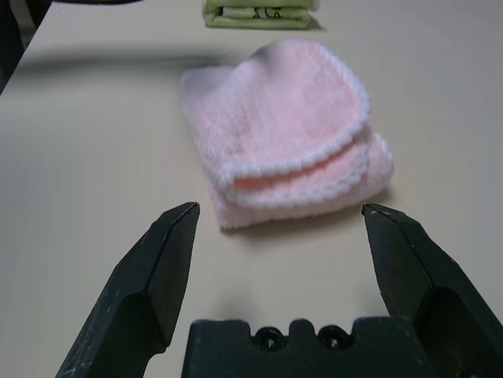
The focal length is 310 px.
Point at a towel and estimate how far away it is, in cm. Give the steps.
Location: (221, 13)
Endpoints: (203, 14), (309, 14)
Size in pixels = 309 - 203 = 106 px
Actual size ≈ 15.8 cm
Depth = focal length × actual size / size in pixels = 310 × 15.8 / 106 = 46.2 cm
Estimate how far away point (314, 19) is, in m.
0.519
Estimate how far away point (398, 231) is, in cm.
9.6
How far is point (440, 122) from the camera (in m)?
0.304
